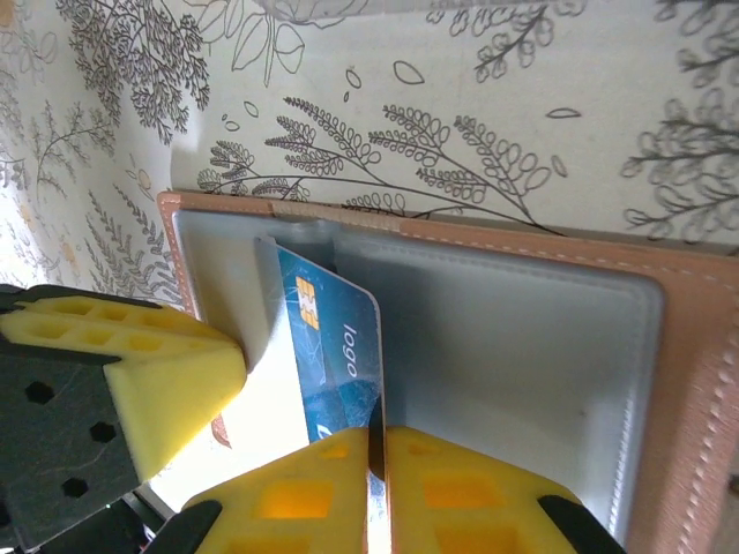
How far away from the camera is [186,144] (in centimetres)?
13.7

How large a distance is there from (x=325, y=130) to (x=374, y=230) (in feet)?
0.082

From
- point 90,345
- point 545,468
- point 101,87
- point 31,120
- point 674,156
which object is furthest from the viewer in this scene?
point 31,120

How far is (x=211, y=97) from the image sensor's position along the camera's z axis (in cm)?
12.1

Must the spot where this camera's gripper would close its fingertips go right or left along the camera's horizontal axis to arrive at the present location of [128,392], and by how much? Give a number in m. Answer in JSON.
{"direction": "left", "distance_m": 0.062}

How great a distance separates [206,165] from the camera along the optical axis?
13.4 cm

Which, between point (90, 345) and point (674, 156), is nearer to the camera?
point (674, 156)

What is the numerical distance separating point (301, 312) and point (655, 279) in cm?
7.8

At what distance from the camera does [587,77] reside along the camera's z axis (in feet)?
0.214

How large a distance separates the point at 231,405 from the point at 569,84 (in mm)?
156

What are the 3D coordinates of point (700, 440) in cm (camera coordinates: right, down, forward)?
(5.2, 2.6, 7.1)

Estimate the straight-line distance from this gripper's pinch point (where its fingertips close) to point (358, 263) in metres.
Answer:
0.041

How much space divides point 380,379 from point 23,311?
10.5 cm

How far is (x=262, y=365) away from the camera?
145 millimetres

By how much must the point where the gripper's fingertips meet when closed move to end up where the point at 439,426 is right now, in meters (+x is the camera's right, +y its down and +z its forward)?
(0.015, 0.000, 0.014)

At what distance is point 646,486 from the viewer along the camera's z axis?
78 millimetres

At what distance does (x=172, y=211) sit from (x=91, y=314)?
41 mm

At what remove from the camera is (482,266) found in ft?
0.285

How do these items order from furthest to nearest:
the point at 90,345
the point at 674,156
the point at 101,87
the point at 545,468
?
the point at 101,87
the point at 90,345
the point at 545,468
the point at 674,156

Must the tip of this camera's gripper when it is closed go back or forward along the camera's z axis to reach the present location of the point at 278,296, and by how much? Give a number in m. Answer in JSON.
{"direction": "forward", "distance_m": 0.031}

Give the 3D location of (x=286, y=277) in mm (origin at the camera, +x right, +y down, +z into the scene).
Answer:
(-22, 0, 117)

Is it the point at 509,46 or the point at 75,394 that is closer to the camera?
the point at 509,46

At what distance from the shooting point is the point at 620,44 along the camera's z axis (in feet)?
0.201

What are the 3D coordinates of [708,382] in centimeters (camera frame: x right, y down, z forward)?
(5.1, 1.6, 6.8)

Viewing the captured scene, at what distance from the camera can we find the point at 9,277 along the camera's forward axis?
0.376 m

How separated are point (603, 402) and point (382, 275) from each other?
0.050 m

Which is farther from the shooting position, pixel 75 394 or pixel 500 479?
pixel 75 394
